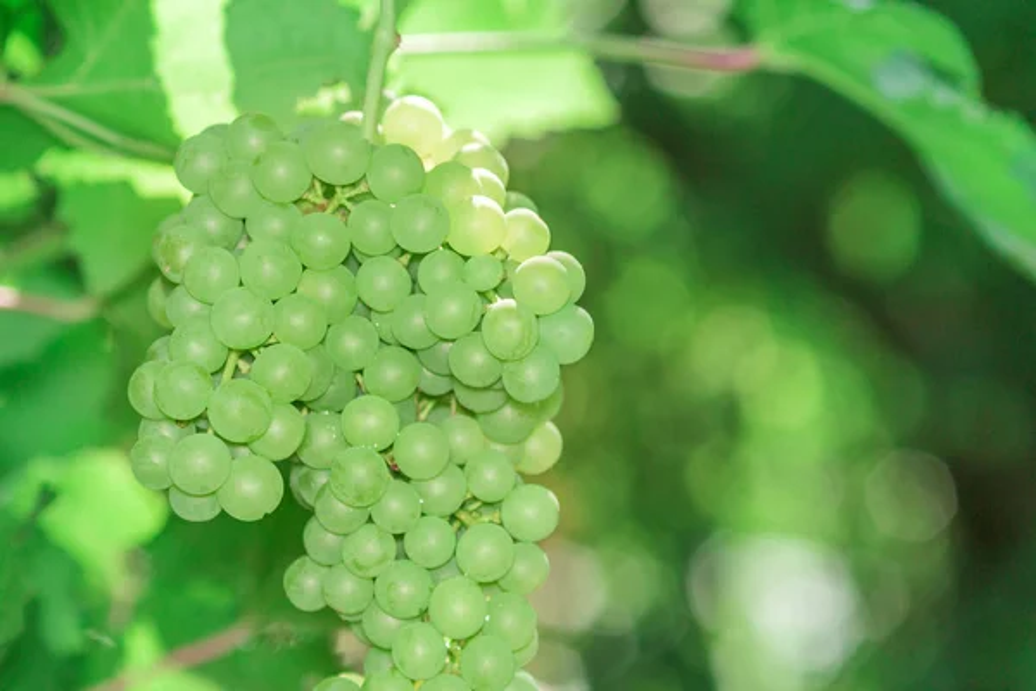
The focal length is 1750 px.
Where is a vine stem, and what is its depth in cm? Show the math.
Position in the image: (586, 42)
Edge pixels: (403, 38), (758, 59)
Apparent span = √((758 - 403)² + (59 - 38)²) = 356 px
True span ≈ 9.7 cm
Depth = focal length × true span / apparent span = 1750 × 9.7 / 356 = 47.7 cm
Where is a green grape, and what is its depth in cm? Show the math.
Position in the image: (337, 152)
Edge pixels: (306, 135), (366, 168)
Apparent span = √((366 - 306)² + (168 - 135)²) = 68 px
True span ≈ 1.4 cm
Depth = focal length × true span / apparent span = 1750 × 1.4 / 68 = 36.0 cm
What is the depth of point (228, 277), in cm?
35.7
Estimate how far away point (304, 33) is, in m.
0.430
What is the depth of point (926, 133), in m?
0.481
